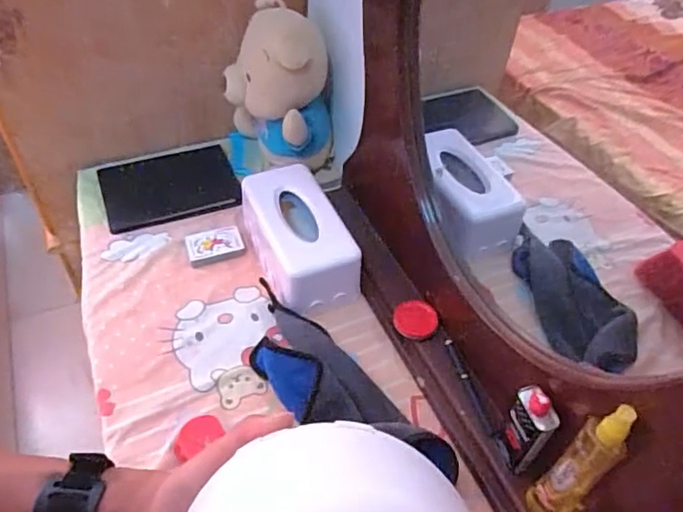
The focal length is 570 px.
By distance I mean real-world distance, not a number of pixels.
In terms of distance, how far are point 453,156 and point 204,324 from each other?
517mm

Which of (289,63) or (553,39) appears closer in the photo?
(289,63)

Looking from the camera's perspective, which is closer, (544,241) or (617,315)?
(617,315)

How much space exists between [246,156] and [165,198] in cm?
20.4

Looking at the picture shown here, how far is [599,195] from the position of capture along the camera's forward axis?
1.057 metres

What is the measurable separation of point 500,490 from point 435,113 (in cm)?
84.0

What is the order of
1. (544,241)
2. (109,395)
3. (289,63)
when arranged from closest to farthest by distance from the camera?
(109,395) → (289,63) → (544,241)

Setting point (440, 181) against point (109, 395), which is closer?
point (109, 395)

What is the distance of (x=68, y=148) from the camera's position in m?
1.058

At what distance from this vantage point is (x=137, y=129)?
1.063 m

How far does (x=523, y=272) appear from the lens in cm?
93.4

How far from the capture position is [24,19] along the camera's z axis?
877mm

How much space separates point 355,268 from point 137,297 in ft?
1.118

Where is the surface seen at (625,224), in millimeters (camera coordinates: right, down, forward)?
(507, -57, 1008)

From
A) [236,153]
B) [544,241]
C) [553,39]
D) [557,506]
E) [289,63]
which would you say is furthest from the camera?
[553,39]

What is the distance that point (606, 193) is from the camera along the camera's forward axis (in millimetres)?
1065

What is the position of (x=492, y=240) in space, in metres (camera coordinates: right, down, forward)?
(0.254, -0.026, 0.949)

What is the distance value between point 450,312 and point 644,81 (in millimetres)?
1304

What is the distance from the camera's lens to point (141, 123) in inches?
41.54

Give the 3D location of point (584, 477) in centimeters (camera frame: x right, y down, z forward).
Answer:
(24.3, 22.2, 56.5)

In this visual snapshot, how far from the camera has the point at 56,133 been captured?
3.400 feet

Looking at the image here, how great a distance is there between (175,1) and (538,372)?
30.79 inches

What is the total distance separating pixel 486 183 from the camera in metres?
0.947
